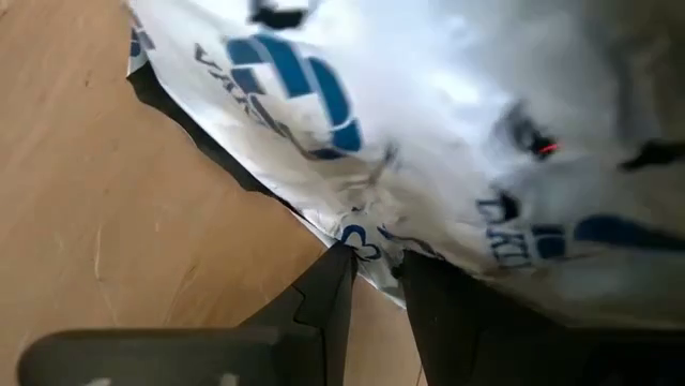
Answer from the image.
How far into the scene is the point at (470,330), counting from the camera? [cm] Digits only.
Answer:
6.2
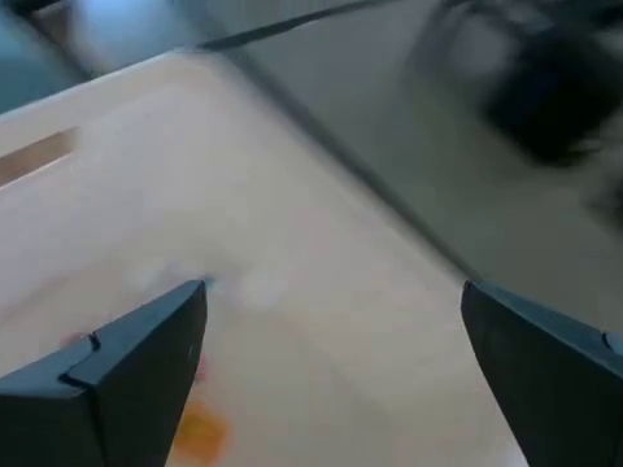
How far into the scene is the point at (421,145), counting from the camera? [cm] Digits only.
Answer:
214.0
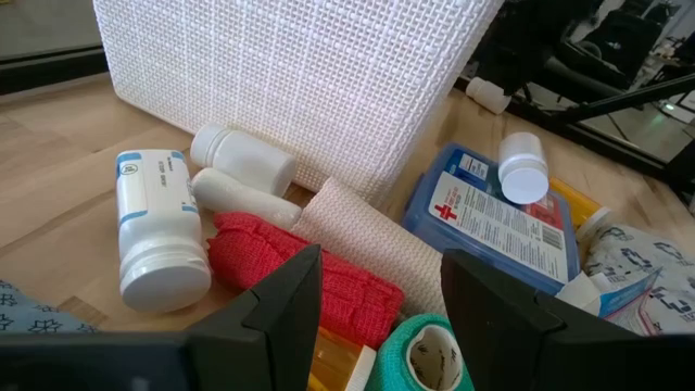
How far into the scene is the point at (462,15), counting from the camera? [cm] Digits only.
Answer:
19.5
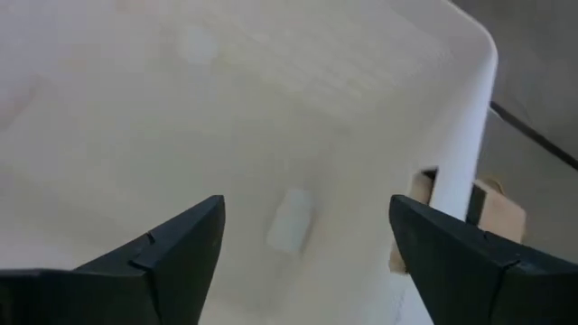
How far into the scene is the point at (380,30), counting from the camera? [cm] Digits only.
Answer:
25.0
